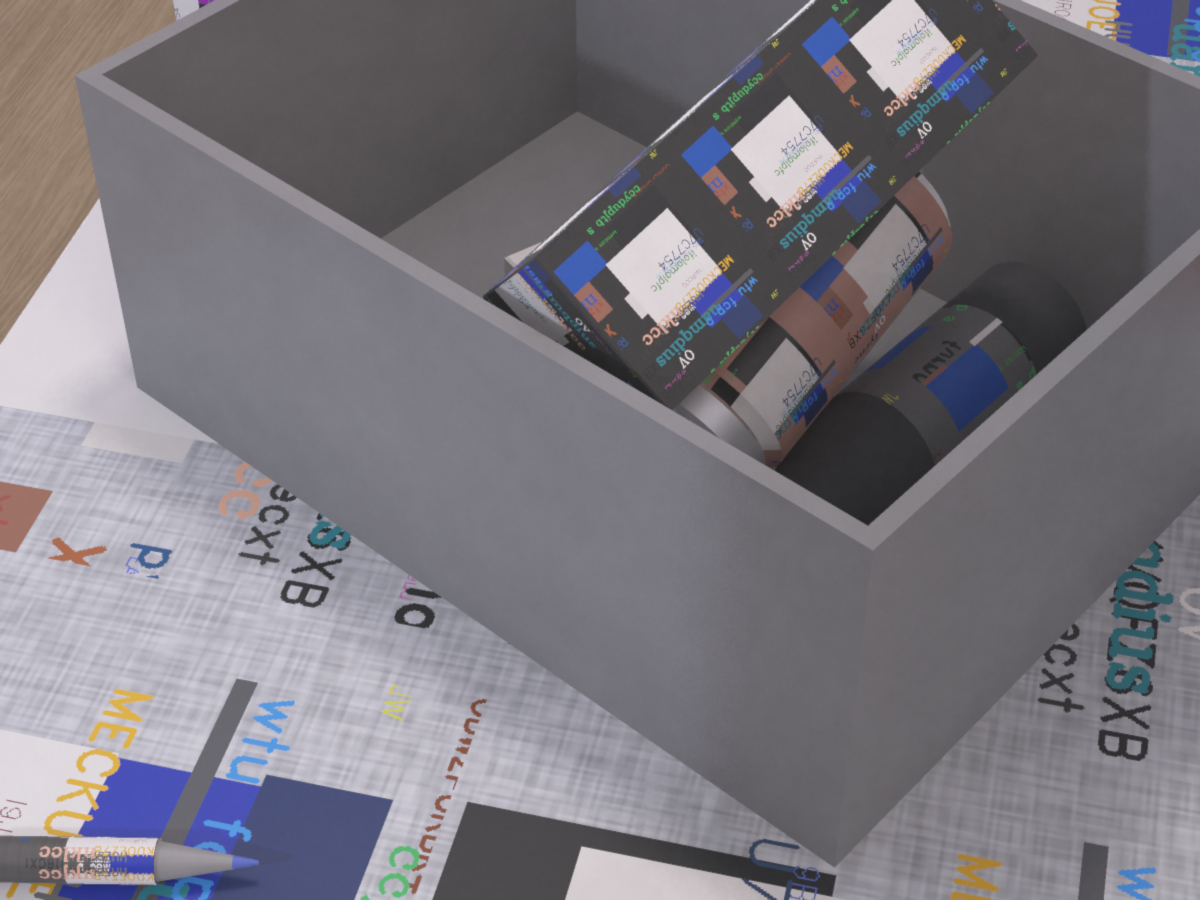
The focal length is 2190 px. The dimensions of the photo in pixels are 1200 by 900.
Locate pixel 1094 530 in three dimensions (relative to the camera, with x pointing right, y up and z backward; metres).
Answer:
(0.194, -0.032, -0.860)

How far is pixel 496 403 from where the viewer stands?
0.80 m

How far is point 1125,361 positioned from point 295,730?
0.35m

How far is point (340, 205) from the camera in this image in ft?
3.42

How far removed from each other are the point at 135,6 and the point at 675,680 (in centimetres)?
231.0

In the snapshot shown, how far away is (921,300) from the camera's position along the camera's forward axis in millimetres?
1042

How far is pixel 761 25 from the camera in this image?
102.7cm

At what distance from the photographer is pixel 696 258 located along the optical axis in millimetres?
776

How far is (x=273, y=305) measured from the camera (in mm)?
875

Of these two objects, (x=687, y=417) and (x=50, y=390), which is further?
(x=50, y=390)

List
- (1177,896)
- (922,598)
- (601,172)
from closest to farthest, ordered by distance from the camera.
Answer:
(922,598) < (1177,896) < (601,172)

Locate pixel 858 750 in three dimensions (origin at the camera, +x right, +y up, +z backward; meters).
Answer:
(0.091, -0.106, -0.770)

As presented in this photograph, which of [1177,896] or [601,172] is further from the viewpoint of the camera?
[601,172]

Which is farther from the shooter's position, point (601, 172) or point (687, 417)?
point (601, 172)

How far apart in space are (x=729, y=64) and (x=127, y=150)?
0.31m

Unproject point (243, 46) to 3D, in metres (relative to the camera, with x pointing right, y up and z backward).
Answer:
(-0.153, 0.173, -0.941)

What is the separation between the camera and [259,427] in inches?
37.02

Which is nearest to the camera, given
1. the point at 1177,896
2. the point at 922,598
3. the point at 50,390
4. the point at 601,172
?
the point at 922,598

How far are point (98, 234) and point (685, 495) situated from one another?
453 mm

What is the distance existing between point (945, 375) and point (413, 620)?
0.799ft

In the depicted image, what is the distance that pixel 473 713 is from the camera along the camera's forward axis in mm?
864

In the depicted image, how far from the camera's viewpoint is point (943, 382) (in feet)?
3.00

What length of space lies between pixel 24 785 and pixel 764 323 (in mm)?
337
